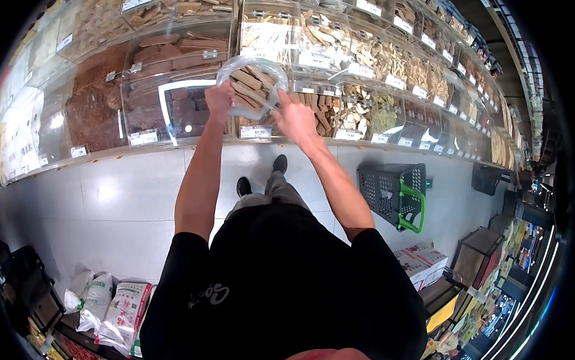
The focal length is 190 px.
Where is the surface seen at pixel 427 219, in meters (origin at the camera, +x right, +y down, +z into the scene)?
(2.056, 0.533, 2.242)

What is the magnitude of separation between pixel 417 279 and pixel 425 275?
0.131 m

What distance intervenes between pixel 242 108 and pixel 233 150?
87.0 cm

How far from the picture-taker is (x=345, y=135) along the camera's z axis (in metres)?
0.688

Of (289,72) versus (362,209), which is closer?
(362,209)

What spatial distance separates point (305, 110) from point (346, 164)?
1332mm

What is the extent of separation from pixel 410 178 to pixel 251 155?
1.283m

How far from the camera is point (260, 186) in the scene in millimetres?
1426

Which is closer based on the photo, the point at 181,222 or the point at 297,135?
the point at 181,222

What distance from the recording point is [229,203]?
1374 mm

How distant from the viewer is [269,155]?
1.418 metres

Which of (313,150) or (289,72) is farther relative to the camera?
(289,72)

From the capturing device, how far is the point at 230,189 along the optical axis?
1373mm

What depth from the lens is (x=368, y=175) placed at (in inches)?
54.97

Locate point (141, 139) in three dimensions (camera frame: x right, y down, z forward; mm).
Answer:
(-441, -132, 457)

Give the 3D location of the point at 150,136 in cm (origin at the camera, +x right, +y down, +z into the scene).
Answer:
(-40.8, -14.1, 46.8)

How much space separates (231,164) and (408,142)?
1.107 m

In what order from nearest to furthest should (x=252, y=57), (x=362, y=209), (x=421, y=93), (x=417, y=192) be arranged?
(x=362, y=209), (x=252, y=57), (x=421, y=93), (x=417, y=192)

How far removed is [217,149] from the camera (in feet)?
1.316

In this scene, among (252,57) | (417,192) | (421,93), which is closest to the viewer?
(252,57)

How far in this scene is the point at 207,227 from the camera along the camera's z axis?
1.038 ft

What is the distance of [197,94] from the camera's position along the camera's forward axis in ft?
1.499

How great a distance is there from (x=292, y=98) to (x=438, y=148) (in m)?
0.948
